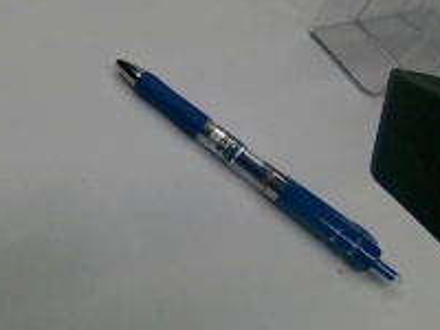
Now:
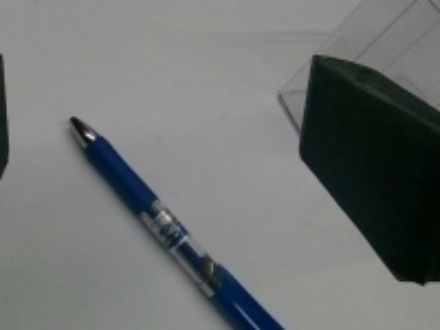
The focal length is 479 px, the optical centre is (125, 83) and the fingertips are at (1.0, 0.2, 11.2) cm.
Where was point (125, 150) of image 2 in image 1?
[172, 82]
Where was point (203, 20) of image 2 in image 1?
out of view
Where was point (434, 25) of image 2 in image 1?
out of view
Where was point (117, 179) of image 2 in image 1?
[168, 107]
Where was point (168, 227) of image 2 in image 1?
[224, 142]
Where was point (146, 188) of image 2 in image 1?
[197, 111]
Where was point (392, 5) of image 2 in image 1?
out of view
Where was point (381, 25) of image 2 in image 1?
out of view
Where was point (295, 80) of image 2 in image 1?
[321, 17]
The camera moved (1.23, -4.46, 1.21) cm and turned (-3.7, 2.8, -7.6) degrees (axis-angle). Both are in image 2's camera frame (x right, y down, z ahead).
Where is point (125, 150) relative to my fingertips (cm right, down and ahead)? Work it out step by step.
In image 1: (172, 82)
Lens distortion: small
Corrected for the turn = (172, 82) rotated by (3.7, -2.8, 7.6) degrees = (150, 56)
Disparity in y = 56 − 150 = -94 px
Pixels from centre = 56 − 83 = -27 px
Depth = (focal length × move down − pixels from centre × move ahead) / disparity = (479 × (-4.46) − (-27) × 1.21) / (-94) = (-2136.34 − (-32.67)) / (-94) = -2103.67 / (-94) = 22.4 cm
Right of the camera = (x − centre x) × depth / focal length = (125 − 125) × 22.4 / 479 = 0.0 cm
Down from the camera = (y − centre y) × depth / focal length = (150 − 83) × 22.4 / 479 = 3.1 cm
From the fingertips = (right, down, depth) − fingertips = (0.0, 3.1, 22.4) − (1.0, 0.2, 11.2) = (-1.0, 2.9, 11.2) cm
Would closing now pinch that exact spot? no
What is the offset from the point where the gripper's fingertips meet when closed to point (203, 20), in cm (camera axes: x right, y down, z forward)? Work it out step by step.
In image 1: out of view, so can't triangulate
Depth by eye ≈ 31.0 cm
Right of the camera = (x − centre x) × depth / focal length = (203 − 125) × 31.0 / 479 = 5.0 cm
Down from the camera = (y − centre y) × depth / focal length = (20 − 83) × 31.0 / 479 = -4.1 cm
From the fingertips = (right, down, depth) − fingertips = (5.0, -4.1, 31.0) − (1.0, 0.2, 11.2) = (4.0, -4.3, 19.8) cm
Would closing now pinch that exact spot? no
